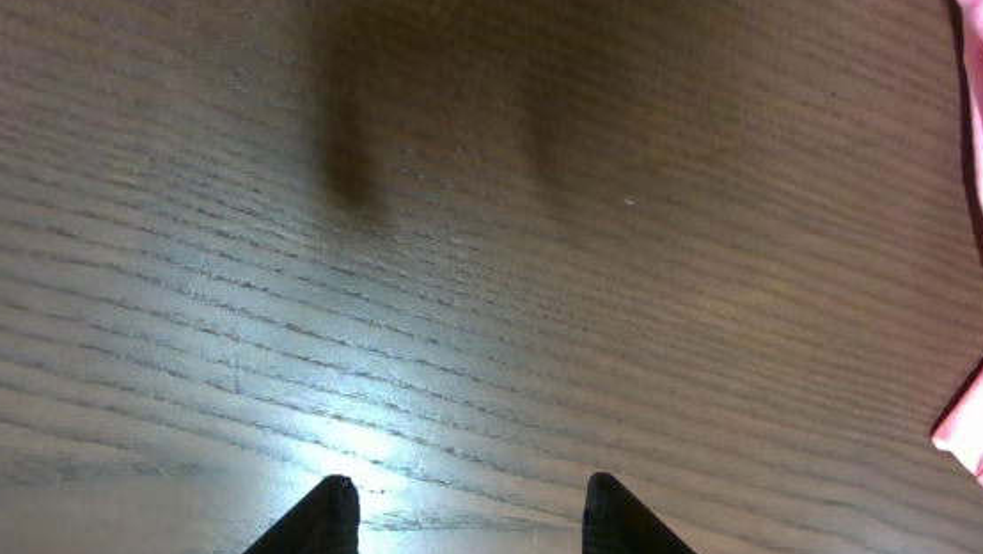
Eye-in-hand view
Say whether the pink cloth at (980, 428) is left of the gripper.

no

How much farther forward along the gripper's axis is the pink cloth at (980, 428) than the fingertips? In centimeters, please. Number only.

7.8

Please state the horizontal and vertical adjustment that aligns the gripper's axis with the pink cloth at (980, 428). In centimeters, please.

17.1 to the right / 4.8 down

